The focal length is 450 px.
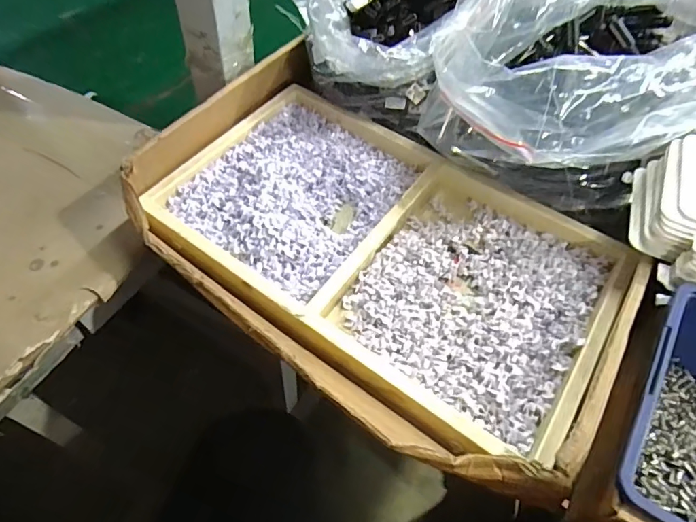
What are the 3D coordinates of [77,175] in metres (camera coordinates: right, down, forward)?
(-0.242, -0.076, 0.391)

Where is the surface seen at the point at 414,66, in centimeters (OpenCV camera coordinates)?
(5.1, -14.9, 35.3)

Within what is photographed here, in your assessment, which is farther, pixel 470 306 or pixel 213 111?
pixel 213 111

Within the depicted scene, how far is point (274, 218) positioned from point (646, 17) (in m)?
0.358

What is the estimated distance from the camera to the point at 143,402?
3.569 ft

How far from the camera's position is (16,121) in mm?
407

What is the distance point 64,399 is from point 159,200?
912mm

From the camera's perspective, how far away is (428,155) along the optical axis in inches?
15.39

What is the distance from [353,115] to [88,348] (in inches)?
36.50

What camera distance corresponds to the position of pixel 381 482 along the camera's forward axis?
3.022ft

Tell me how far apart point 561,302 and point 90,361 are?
106.0 cm

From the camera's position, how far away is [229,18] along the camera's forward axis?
13.69 inches

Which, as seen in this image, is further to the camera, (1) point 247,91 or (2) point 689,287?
(1) point 247,91

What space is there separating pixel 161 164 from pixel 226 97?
0.080 metres

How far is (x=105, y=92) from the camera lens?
466 millimetres

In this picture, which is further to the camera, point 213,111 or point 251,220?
point 213,111

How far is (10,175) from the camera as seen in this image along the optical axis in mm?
384

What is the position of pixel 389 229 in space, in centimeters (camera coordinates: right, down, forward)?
(3.0, -2.4, 34.5)

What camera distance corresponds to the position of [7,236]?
347mm

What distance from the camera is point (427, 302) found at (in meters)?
0.318

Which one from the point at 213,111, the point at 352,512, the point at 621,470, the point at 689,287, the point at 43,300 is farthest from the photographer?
the point at 352,512

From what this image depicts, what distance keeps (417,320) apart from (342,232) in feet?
0.309

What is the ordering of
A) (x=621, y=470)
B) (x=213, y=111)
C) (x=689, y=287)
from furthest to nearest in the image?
(x=213, y=111), (x=689, y=287), (x=621, y=470)
